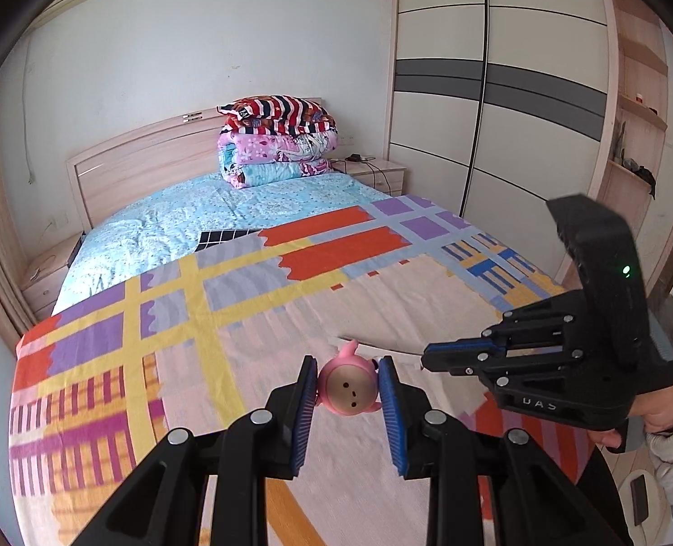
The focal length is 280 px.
Query: How far does the point at column 501, row 147 lie from the point of view of this shot, in m?
Result: 1.239 m
Query: How far away does the point at column 344, row 267 sit from the point where this was shot, in m?
Result: 0.305 m
Query: i need the depth for the point at column 168, row 215
[m]
Result: 1.043 m
Query: Give me the difference in range between the point at column 326, row 203 and the point at column 310, row 293, the first being farther. [m]
Result: 0.809 m
Query: Give the depth of the point at column 436, row 324 relative to the camera. [m]
Result: 0.239 m
Query: distance from camera to the point at column 291, row 192, in m?
Result: 1.173 m
Query: The point at column 310, row 293 is how far from the point at column 344, row 267, in m?
Result: 0.056 m
